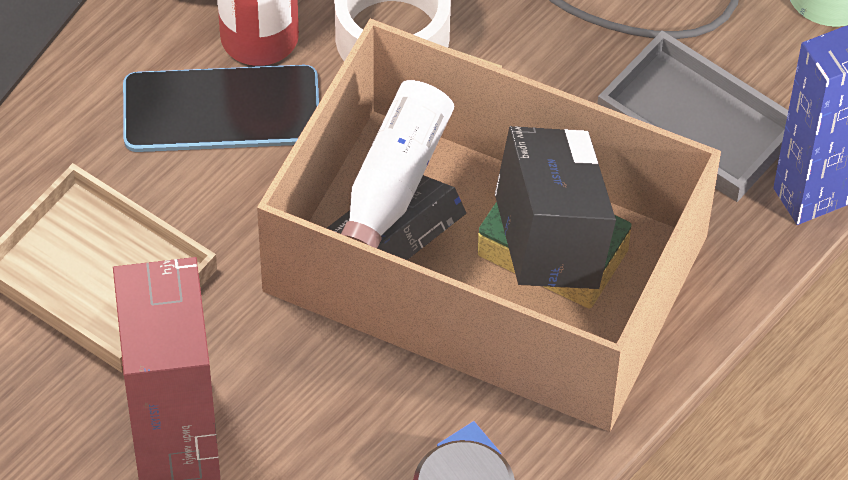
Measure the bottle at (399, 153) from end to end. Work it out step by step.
Real size ≈ 13.8 cm
Opposite edges: (359, 240), (432, 86)
Size in the image = √((432 - 359)² + (240 - 86)²) = 170 px
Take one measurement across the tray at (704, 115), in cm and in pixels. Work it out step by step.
Real size ≈ 14.7 cm
Opposite edges: (630, 63), (771, 163)
Size in the image = √((771 - 630)² + (163 - 63)²) = 173 px
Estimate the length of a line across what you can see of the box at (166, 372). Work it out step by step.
Real size ≈ 6.0 cm
Opposite edges: (124, 377), (209, 368)
Size in the image = √((209 - 124)² + (377 - 368)²) = 85 px
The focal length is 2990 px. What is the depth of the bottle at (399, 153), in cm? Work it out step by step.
Distance = focal length × real size / size in the image = 2990 × 13.8 / 170 = 242.7 cm
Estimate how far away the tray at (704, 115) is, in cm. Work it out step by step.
Distance = focal length × real size / size in the image = 2990 × 14.7 / 173 = 254.1 cm
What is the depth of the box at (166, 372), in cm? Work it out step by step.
Distance = focal length × real size / size in the image = 2990 × 6.0 / 85 = 211.1 cm
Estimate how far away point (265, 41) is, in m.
2.46
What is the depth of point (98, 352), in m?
2.33
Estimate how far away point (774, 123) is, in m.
2.47
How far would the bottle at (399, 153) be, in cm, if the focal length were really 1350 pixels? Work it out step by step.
Distance = focal length × real size / size in the image = 1350 × 13.8 / 170 = 109.6 cm
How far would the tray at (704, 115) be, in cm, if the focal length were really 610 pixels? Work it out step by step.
Distance = focal length × real size / size in the image = 610 × 14.7 / 173 = 51.8 cm
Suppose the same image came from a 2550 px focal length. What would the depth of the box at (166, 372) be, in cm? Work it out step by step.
Distance = focal length × real size / size in the image = 2550 × 6.0 / 85 = 180.0 cm
